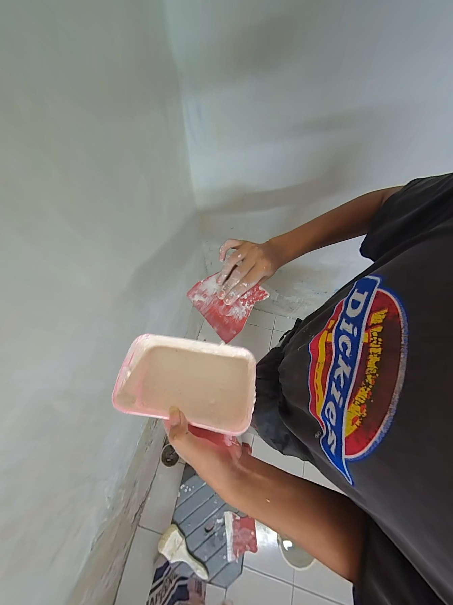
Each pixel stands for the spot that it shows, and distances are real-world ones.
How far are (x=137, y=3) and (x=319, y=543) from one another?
95.5 cm

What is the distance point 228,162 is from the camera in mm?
624

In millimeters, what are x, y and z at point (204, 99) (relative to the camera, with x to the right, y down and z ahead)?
(-56, -507, 501)

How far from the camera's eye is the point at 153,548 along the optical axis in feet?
3.283

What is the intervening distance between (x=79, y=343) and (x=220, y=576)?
895 millimetres

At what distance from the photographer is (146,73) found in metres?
0.410

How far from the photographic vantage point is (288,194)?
65.7cm

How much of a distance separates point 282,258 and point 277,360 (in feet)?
0.726

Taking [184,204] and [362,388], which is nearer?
[362,388]

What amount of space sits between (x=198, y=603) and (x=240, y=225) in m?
1.486

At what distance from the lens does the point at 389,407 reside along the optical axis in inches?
6.32

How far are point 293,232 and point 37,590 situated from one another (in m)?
0.942

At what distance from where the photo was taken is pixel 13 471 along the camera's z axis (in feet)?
0.995

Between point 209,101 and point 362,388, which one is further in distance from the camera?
point 209,101

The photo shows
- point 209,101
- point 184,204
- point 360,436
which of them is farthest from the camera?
point 184,204

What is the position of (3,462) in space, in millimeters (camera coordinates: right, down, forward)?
(-316, 226, 284)

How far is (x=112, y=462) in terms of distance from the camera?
0.603m

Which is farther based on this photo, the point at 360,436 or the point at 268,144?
the point at 268,144

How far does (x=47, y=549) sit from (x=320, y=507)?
0.576 meters

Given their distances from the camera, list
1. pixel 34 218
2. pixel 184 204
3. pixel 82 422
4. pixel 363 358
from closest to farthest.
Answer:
pixel 363 358
pixel 34 218
pixel 82 422
pixel 184 204

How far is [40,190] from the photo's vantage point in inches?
9.91

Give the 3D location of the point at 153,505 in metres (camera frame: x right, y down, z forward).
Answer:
(-0.384, 1.071, 1.057)

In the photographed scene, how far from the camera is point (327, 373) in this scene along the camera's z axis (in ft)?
0.797
